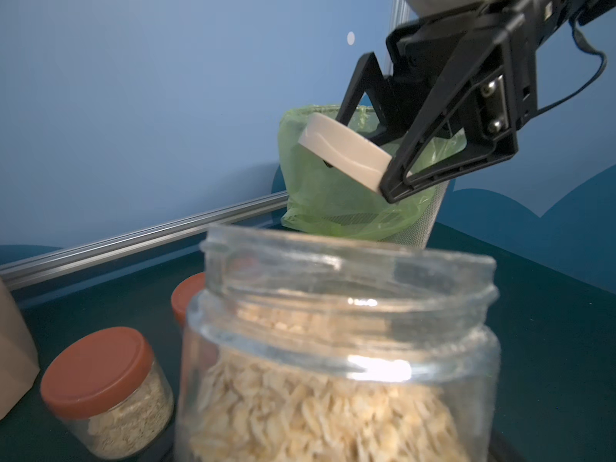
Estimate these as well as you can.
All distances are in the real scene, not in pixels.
**Question:** Please determine how far apart the point at (497, 199) and the point at (401, 182) are. A rough figure will do.
**Answer:** 63 centimeters

**Question:** Please determine how far apart the point at (504, 68) and the point at (146, 154) are. A rough figure will do.
**Answer:** 52 centimeters

**Question:** Please determine how far apart the point at (293, 19) and the point at (177, 203) are. A rough figure will do.
**Answer:** 42 centimeters

**Question:** Find the distance between the point at (497, 199) and the camera. A rough figure will do.
**Answer:** 61 centimeters

**Question:** Work out how far the point at (177, 203) is from the camera's viewpoint. A rough figure will do.
**Answer:** 55 centimeters

